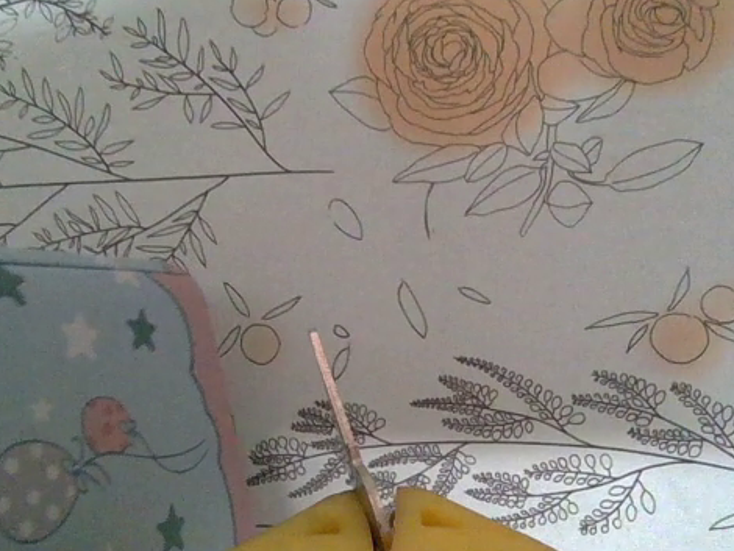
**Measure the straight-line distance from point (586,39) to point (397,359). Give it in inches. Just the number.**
3.2

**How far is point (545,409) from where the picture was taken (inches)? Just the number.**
5.1

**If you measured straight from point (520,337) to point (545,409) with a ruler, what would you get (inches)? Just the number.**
0.6

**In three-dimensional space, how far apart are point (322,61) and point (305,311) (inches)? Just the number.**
2.2

